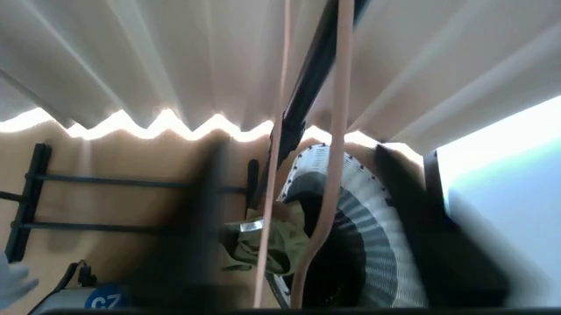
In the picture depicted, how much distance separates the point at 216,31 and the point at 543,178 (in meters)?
0.86

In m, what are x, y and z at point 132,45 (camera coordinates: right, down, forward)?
(-0.310, -0.238, 0.601)

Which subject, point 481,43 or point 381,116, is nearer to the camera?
point 481,43

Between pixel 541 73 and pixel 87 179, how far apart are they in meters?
1.26

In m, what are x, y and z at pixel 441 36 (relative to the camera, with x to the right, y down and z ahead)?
(0.357, -0.268, 0.622)

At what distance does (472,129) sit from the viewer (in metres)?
0.87

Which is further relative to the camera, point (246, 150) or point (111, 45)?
point (246, 150)

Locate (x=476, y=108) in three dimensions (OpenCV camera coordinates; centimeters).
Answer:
(56.0, -13.9, 80.2)

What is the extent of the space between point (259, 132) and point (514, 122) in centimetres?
75.9

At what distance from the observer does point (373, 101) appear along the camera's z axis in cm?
90.3

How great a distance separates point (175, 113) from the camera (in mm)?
924

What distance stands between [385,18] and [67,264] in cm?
108.8

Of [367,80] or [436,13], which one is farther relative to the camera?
[367,80]

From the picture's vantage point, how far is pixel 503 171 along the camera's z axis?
81.5 cm

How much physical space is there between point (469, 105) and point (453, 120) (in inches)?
3.36

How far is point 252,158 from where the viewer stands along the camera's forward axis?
39.34 inches

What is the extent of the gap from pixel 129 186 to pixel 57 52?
0.48 meters

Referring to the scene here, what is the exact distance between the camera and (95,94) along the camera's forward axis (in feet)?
2.52

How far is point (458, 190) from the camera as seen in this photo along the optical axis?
38.41 inches

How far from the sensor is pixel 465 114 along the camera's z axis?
84.1cm

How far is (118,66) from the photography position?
636 mm
